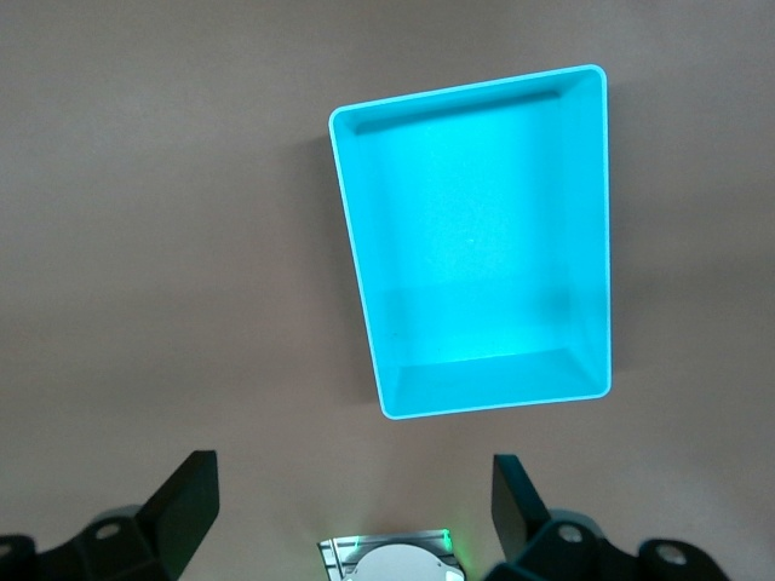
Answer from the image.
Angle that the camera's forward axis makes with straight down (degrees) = 18
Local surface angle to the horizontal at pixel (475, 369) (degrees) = 88
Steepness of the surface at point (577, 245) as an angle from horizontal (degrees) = 86
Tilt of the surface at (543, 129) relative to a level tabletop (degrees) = 1
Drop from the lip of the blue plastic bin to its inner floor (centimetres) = 10
